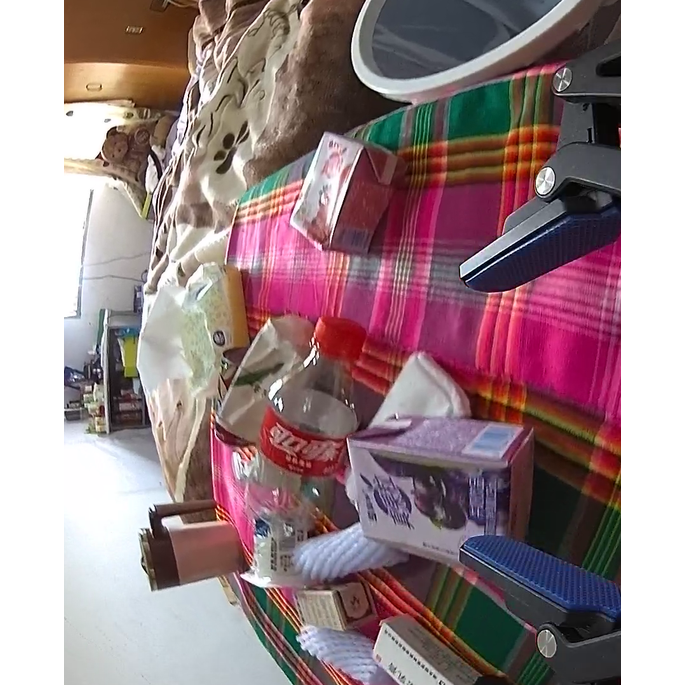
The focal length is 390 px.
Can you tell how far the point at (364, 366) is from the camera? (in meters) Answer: 0.250 m
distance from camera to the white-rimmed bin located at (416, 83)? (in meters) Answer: 0.214 m
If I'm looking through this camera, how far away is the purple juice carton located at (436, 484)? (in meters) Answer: 0.132 m
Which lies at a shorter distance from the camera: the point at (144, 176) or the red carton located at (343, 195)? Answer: the red carton located at (343, 195)
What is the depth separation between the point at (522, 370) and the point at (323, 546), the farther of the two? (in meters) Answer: 0.076 m
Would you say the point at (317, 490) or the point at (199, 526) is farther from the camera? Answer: the point at (199, 526)
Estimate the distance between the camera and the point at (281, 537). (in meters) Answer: 0.270 m
